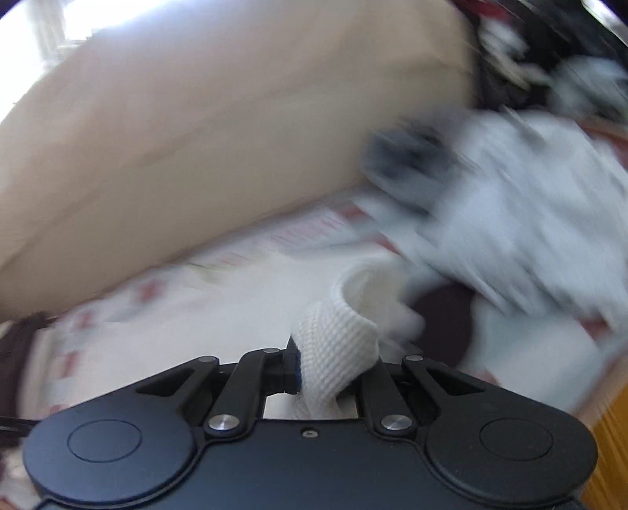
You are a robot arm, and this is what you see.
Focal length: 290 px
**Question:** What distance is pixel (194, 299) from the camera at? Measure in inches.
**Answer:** approx. 17.3in

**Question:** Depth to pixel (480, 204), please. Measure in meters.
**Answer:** approx. 0.282m

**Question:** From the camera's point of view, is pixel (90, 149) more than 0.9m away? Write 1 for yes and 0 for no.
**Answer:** 0

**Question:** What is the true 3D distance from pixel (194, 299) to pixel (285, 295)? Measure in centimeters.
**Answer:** approx. 16.2cm

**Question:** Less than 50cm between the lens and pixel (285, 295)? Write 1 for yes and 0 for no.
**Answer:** 1

